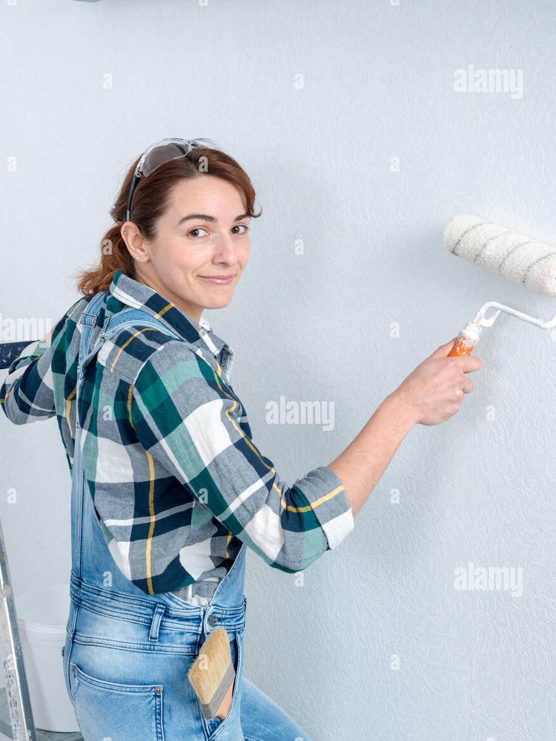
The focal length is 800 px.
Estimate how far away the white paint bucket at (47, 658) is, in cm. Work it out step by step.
Endpoints: (42, 588), (52, 731)
True size ~ 20.6 cm
Size in pixels = sqrt((52 - 42)**2 + (731 - 588)**2) = 143 px
Distance from the camera = focal length * true size / size in pixels = 800 * 20.6 / 143 = 115.2 cm
